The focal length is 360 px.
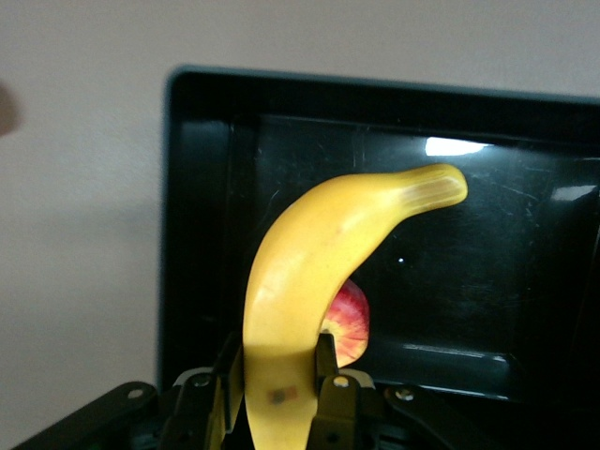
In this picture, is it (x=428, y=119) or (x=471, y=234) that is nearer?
(x=428, y=119)

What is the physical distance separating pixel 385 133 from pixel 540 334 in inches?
8.30

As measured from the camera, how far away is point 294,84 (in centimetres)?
20.2

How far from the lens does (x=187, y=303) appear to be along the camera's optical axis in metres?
0.258

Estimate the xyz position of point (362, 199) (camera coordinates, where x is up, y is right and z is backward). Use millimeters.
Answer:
(11, 23, -139)

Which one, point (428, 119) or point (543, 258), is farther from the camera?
point (543, 258)

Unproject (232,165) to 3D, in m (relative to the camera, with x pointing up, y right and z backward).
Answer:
(0.054, -0.059, -0.307)

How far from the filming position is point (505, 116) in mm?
223

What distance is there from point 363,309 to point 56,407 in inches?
13.33

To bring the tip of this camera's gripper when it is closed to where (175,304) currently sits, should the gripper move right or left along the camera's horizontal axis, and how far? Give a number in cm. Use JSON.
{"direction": "left", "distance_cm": 7.4}

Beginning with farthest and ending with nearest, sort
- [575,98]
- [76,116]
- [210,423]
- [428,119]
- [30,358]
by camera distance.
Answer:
[30,358] → [76,116] → [428,119] → [575,98] → [210,423]

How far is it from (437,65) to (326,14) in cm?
9.4

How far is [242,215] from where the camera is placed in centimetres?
31.2

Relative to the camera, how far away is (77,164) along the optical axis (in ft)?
1.058

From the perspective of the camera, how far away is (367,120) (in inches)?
11.11

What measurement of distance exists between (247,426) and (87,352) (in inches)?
7.89

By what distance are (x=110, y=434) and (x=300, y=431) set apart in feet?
0.245

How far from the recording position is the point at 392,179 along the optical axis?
14.4cm

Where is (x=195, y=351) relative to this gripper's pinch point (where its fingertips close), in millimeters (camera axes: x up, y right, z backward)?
(-33, -73, -117)

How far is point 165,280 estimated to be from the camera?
224mm

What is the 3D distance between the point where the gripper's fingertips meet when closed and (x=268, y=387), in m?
0.023

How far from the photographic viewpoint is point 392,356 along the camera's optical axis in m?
0.319

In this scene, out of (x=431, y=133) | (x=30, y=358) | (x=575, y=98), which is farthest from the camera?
(x=30, y=358)

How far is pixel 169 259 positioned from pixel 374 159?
0.173 metres

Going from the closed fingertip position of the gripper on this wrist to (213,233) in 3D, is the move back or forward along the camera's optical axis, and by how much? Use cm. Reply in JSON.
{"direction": "forward", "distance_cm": 12.8}

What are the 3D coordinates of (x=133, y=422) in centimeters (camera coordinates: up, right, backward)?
(-5.5, -4.8, -10.2)

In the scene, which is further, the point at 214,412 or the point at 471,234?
the point at 471,234
